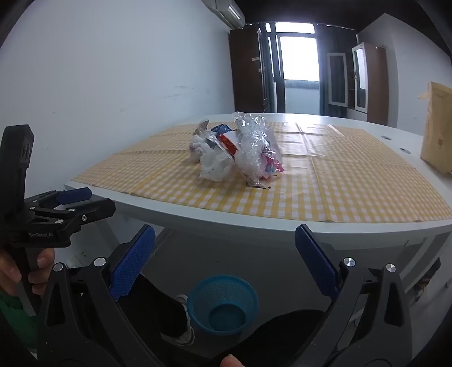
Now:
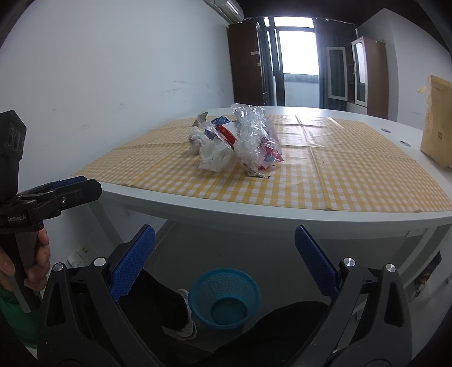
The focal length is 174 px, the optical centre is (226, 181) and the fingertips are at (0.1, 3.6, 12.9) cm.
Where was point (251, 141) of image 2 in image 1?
[252, 152]
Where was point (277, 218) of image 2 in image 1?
[278, 230]
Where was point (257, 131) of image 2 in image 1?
[258, 142]
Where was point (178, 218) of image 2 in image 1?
[179, 228]
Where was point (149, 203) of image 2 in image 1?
[149, 212]
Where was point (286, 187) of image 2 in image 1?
[286, 198]
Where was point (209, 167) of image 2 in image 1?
[210, 177]
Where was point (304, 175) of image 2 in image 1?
[304, 185]
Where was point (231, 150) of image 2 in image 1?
[232, 160]
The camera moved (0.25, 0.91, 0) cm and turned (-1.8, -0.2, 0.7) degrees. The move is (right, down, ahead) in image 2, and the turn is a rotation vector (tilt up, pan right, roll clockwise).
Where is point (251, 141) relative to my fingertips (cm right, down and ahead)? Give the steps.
Match in image 1: (252, 152)
Lens distortion: small
Without the rotation = (252, 152) rotated by (1.8, 0.2, -0.7) degrees = (252, 146)
Parallax in y = 146 - 141 = 5 px, too small to triangulate
Depth by eye ≈ 31.0 cm
Right of the camera ≈ 4.6 cm
Down from the camera ≈ -7.3 cm
From the fingertips = (right, down, depth) - fingertips = (4.6, -7.3, 31.0) - (0.1, 3.6, 12.9) = (4.5, -10.9, 18.1) cm
Between the fingers? no
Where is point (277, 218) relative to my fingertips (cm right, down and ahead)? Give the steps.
Match in image 1: (278, 230)
Lens distortion: small
Without the rotation = (278, 230) rotated by (1.8, 0.2, -0.7) degrees = (279, 224)
Parallax in y = 224 - 218 = 6 px, too small to triangulate
Depth by eye ≈ 23.5 cm
Right of the camera ≈ 7.3 cm
Down from the camera ≈ 5.4 cm
From the fingertips = (right, down, depth) - fingertips = (7.3, 5.4, 23.5) - (0.1, 3.6, 12.9) = (7.2, 1.8, 10.6) cm
Between the fingers? no
